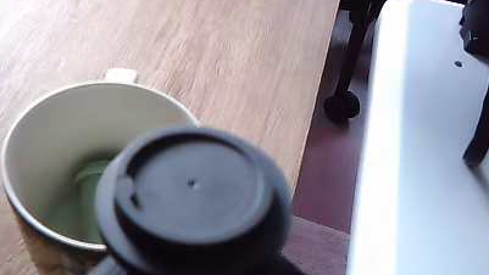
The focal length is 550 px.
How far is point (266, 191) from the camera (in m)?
0.096
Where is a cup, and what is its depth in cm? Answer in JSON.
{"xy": [81, 124], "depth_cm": 25.4}
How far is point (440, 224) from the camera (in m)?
0.303
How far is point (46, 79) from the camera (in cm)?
35.0
